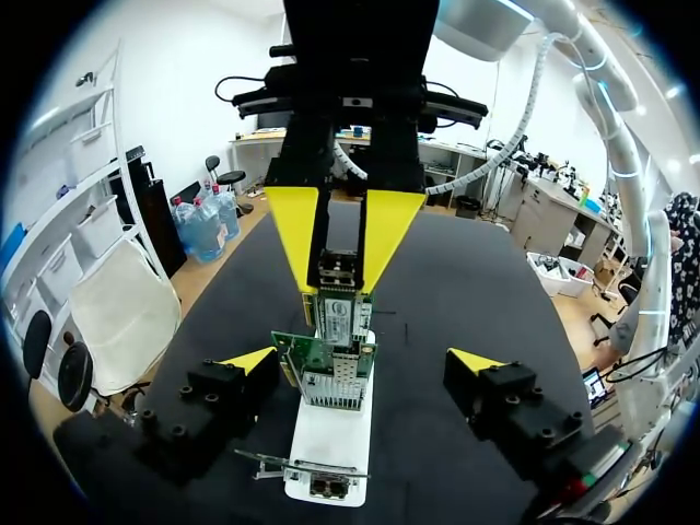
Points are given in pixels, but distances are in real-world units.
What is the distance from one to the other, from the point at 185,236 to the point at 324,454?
1.877 meters

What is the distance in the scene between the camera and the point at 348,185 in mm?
2564

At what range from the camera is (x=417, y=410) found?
22.6 cm

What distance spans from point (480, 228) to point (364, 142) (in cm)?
176.3

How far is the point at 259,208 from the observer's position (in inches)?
89.37

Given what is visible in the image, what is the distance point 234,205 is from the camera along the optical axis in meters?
1.673

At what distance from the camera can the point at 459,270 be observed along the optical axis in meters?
0.431

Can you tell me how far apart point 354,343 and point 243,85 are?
3175 mm

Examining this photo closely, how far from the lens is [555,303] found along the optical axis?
140.2 centimetres

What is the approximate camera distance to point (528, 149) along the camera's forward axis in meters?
2.058

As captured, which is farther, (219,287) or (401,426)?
(219,287)

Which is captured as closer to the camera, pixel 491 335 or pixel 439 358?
pixel 439 358

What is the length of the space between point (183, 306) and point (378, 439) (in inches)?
60.63

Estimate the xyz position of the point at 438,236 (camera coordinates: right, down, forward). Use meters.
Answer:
(0.183, -0.073, 0.521)

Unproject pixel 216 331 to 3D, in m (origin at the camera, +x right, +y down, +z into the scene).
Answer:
(-0.214, 0.095, 0.283)

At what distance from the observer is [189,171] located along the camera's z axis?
1638 millimetres

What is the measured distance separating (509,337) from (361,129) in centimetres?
234.8

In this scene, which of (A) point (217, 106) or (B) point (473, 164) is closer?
(A) point (217, 106)

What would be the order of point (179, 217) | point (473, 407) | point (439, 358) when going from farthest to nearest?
point (179, 217), point (439, 358), point (473, 407)

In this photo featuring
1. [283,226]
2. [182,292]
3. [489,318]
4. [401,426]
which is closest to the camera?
[283,226]

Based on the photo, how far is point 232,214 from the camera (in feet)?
5.498

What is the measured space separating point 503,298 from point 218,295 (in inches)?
20.36

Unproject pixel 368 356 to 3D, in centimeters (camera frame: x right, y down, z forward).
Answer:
(0.5, 5.5, 13.6)
